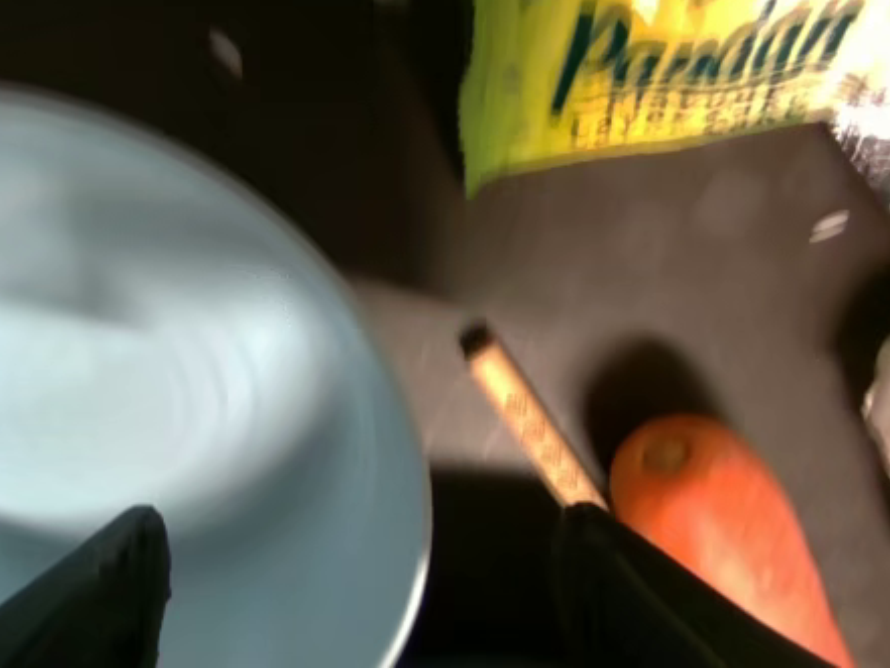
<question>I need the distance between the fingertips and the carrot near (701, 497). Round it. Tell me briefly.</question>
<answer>6 cm in a straight line.</answer>
